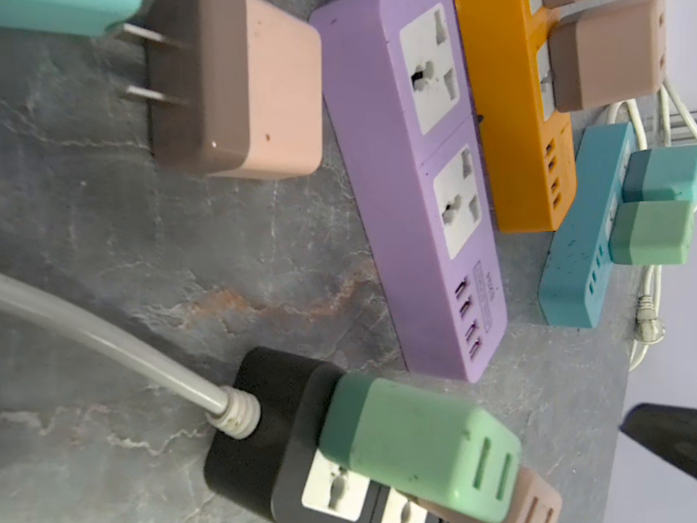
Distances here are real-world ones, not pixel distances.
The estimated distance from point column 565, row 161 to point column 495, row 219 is 5 centimeters.
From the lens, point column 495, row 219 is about 32 centimeters away.
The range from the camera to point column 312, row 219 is 19 centimeters.
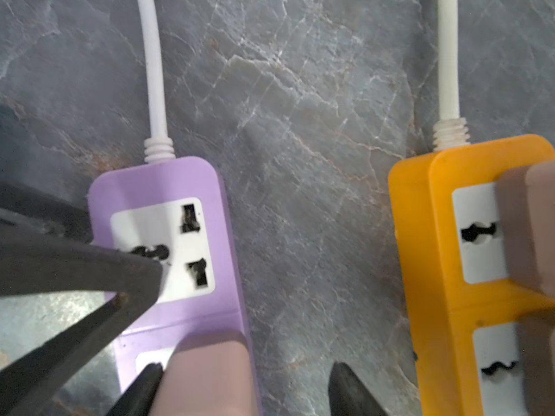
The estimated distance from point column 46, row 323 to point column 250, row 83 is 14 centimeters.
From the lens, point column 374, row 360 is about 15 centimeters away.
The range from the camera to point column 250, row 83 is 14 centimeters.
